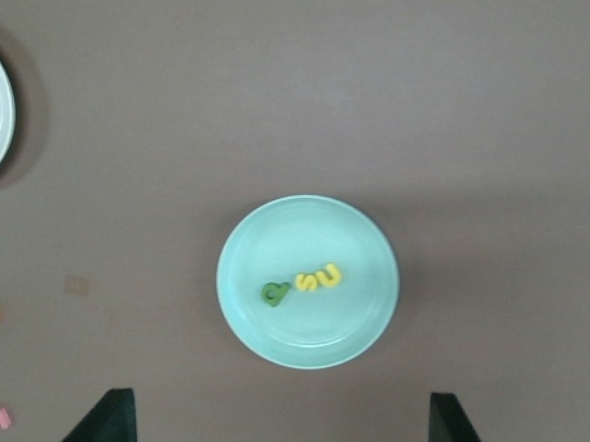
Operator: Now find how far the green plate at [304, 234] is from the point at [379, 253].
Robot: 8.6 cm
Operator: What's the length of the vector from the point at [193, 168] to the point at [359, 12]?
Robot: 24.8 cm
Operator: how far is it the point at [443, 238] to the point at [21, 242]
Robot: 49.6 cm
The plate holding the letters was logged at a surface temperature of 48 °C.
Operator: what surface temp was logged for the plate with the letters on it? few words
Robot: 48 °C
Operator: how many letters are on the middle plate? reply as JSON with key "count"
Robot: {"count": 3}
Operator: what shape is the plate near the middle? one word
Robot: round
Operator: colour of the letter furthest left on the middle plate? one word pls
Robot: green
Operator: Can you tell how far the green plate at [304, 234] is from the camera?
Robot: 56.4 cm
